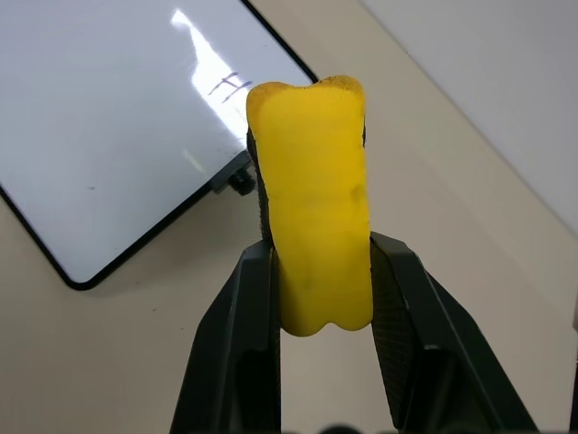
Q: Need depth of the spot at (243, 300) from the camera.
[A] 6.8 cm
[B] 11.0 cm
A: A
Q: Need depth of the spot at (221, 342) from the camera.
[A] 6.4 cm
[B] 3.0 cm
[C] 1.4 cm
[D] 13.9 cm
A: A
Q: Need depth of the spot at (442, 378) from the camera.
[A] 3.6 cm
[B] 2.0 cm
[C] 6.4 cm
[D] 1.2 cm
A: C
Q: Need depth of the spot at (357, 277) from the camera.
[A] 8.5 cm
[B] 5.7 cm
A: A
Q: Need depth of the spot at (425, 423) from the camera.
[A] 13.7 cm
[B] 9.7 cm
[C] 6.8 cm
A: C
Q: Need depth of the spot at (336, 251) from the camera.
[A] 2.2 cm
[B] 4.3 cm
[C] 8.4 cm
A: C
